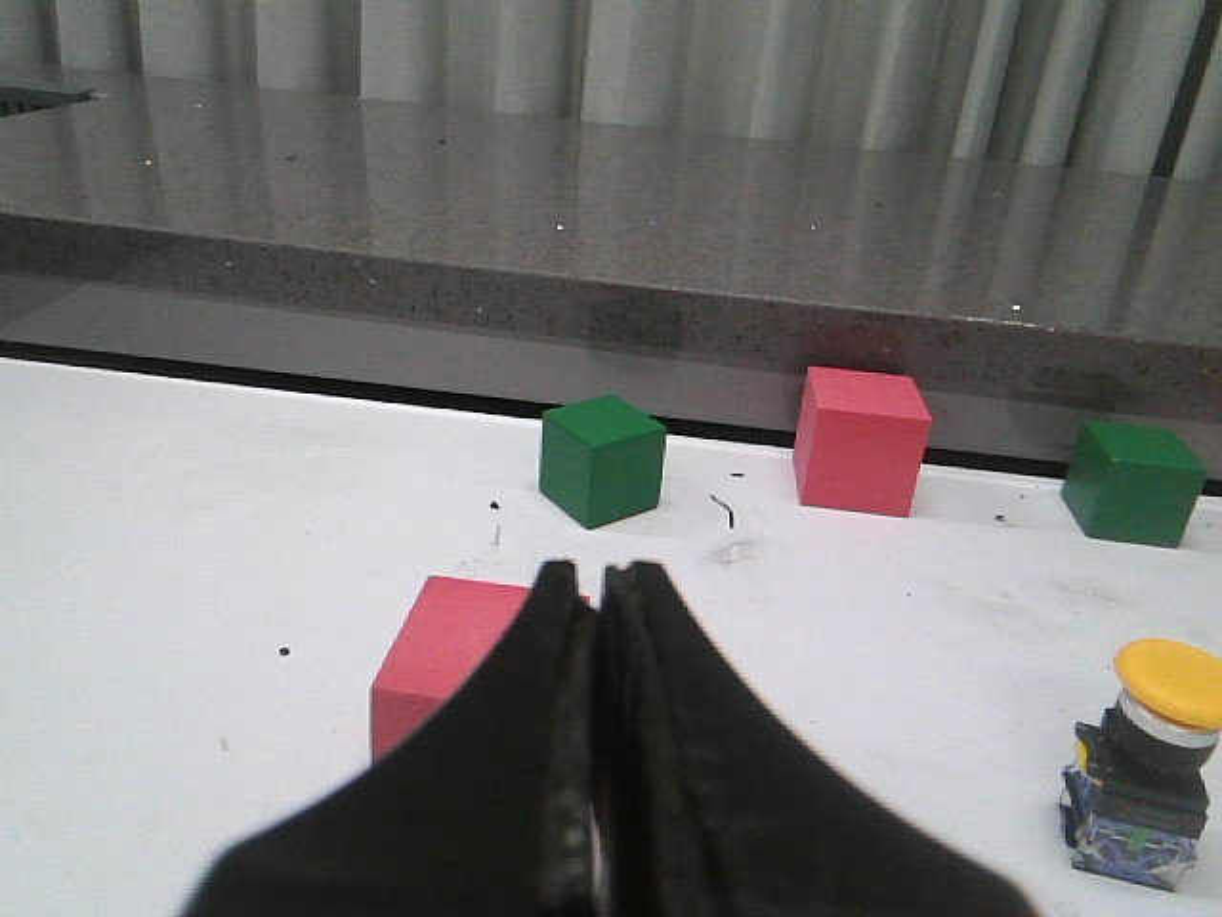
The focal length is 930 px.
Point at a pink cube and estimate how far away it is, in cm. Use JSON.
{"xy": [863, 421], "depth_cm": 49.6}
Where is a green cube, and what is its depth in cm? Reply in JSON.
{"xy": [604, 449], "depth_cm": 46.6}
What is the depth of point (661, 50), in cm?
111.6
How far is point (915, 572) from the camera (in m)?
0.472
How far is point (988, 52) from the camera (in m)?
1.065
